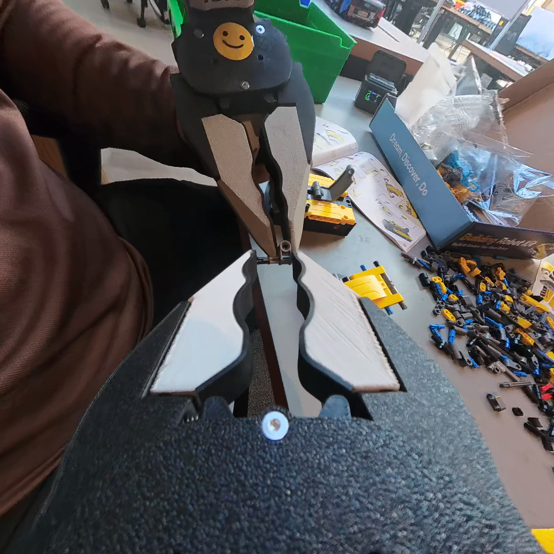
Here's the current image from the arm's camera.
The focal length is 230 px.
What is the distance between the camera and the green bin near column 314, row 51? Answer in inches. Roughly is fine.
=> 16
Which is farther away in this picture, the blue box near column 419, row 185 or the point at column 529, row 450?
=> blue box near column 419, row 185
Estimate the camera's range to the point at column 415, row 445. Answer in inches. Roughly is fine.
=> 2
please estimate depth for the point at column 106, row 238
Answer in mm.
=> 219
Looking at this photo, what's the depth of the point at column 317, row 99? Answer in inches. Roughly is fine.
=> 19
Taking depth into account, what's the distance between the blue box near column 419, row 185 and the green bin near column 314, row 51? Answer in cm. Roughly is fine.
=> 29
